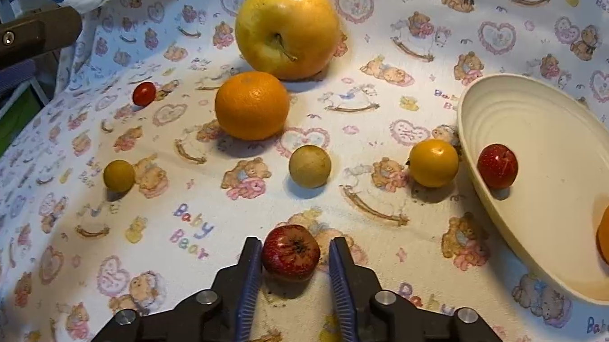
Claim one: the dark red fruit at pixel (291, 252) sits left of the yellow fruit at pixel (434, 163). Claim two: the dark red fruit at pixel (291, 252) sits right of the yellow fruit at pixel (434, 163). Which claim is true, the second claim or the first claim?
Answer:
The first claim
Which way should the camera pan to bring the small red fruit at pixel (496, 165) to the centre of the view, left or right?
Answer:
Right
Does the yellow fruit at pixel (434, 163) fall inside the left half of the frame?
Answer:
No
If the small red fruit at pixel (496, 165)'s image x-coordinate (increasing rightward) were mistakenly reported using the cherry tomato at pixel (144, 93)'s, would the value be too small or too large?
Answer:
Too small
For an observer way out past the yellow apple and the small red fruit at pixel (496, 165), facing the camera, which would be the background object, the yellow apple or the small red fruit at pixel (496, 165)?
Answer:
The small red fruit
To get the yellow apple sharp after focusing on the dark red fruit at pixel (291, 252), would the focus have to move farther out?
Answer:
Yes
